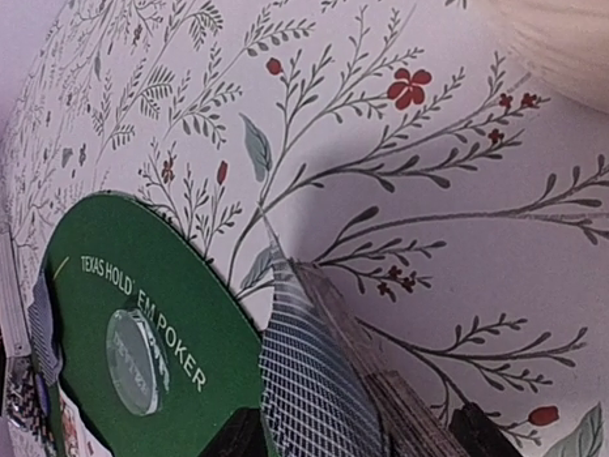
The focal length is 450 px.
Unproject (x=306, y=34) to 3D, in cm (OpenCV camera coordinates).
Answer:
(0.0, -7.3, 15.7)

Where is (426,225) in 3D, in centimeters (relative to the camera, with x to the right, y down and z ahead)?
(3.5, -0.1, 12.4)

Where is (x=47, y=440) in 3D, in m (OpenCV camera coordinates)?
(-0.280, 0.230, 0.392)

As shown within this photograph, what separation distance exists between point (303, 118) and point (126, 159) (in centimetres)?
14.8

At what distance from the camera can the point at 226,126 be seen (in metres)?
0.187

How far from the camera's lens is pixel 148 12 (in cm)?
25.3

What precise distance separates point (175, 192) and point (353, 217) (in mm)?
108

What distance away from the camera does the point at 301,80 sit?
0.519ft

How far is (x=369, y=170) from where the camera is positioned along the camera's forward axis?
0.137m

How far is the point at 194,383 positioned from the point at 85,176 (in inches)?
7.48

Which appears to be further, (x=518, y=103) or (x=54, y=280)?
(x=54, y=280)

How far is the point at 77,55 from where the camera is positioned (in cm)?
35.1

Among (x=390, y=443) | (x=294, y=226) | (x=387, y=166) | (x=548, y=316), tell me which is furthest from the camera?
(x=294, y=226)

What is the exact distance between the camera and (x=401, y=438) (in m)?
0.074

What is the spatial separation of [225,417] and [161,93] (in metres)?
0.168

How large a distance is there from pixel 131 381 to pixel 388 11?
22.3cm

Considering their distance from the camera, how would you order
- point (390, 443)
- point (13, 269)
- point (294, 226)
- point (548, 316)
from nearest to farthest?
1. point (390, 443)
2. point (548, 316)
3. point (294, 226)
4. point (13, 269)

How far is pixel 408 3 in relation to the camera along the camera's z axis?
127 millimetres

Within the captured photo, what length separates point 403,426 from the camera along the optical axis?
7.6 centimetres

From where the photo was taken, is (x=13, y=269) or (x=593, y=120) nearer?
(x=593, y=120)

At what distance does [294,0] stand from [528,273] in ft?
0.440

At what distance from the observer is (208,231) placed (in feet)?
0.636
